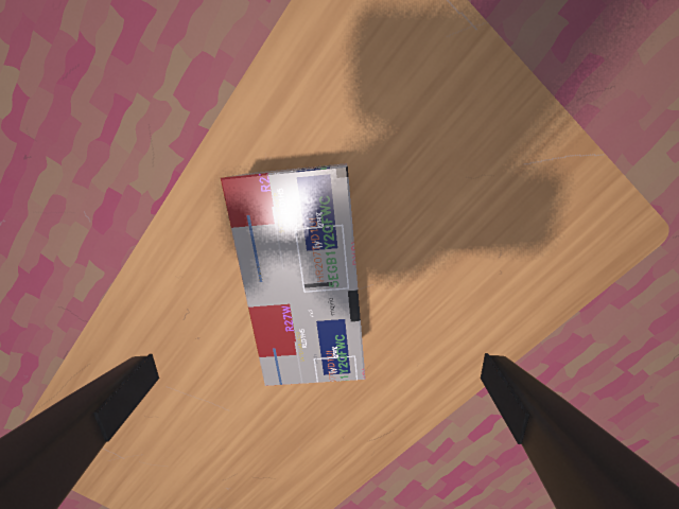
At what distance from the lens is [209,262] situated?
173 millimetres

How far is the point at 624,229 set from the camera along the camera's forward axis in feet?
0.533

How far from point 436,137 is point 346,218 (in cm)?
6.8

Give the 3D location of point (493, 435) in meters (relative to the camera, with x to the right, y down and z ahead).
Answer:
(0.111, 0.130, 0.212)

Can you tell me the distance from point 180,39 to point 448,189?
0.150m

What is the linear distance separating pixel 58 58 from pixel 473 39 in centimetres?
19.8

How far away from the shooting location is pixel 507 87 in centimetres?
14.2

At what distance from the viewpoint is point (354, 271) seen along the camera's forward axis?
133 millimetres

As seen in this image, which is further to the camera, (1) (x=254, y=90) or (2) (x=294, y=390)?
(2) (x=294, y=390)

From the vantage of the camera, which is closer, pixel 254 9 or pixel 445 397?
pixel 254 9

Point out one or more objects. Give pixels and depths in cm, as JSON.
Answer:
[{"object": "box", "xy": [298, 271], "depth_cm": 13.4}]

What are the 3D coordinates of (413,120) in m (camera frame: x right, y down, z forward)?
(0.037, -0.067, 0.147)

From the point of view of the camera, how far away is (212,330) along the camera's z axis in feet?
0.614

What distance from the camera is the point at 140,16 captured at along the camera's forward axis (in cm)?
13.6

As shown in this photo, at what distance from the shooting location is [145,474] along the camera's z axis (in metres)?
0.229

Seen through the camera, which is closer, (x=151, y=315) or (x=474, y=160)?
(x=474, y=160)

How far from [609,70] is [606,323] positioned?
142 mm

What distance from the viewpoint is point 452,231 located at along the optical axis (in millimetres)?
164
